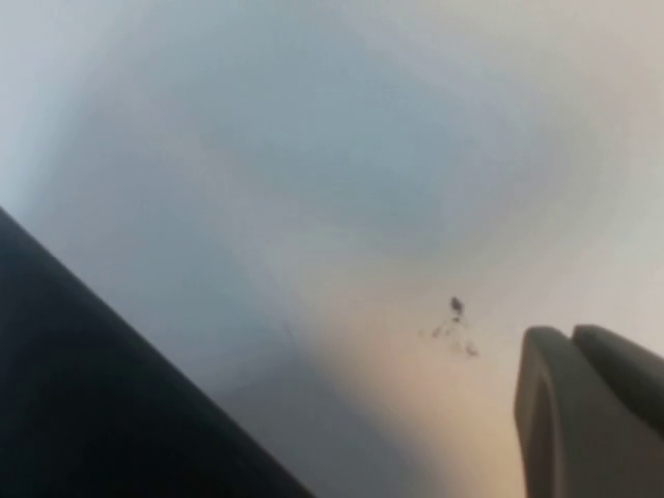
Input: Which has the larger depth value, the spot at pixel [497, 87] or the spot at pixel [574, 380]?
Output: spot at pixel [497, 87]
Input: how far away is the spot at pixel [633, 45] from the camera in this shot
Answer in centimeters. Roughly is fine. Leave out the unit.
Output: 18
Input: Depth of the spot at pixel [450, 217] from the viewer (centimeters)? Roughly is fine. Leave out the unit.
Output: 19
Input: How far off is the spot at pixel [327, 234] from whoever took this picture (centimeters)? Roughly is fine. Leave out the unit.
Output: 19
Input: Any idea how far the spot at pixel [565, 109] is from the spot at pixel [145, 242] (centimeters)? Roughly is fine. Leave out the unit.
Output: 13
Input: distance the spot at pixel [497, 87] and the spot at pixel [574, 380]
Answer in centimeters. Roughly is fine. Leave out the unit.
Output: 11
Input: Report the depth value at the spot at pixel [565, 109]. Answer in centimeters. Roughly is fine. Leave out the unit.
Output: 18
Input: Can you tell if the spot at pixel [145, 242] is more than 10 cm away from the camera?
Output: yes
